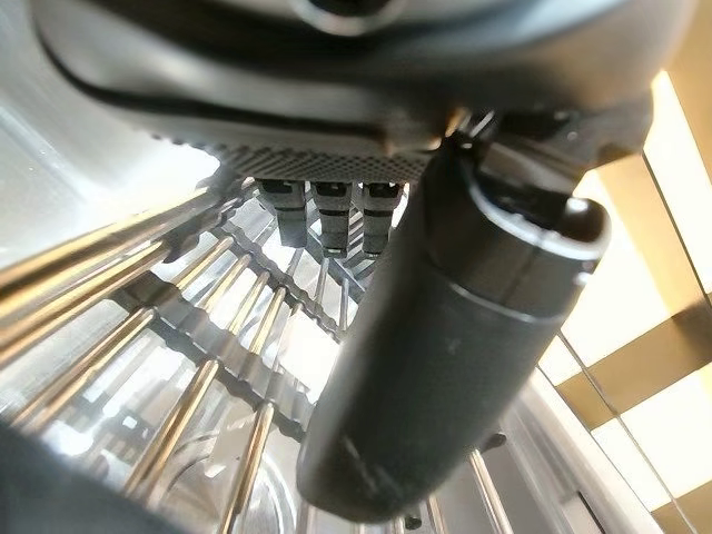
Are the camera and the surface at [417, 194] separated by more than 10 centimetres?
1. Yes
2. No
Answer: 2
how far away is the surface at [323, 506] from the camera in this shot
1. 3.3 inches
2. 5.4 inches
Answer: 1
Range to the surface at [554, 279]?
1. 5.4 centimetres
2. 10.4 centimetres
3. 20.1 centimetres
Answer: 1
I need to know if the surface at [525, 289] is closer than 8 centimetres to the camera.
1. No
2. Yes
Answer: 2
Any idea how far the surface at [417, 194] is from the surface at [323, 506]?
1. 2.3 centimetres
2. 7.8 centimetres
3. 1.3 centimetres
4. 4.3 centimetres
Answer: 2
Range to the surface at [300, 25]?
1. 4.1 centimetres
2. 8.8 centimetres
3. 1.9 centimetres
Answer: 1
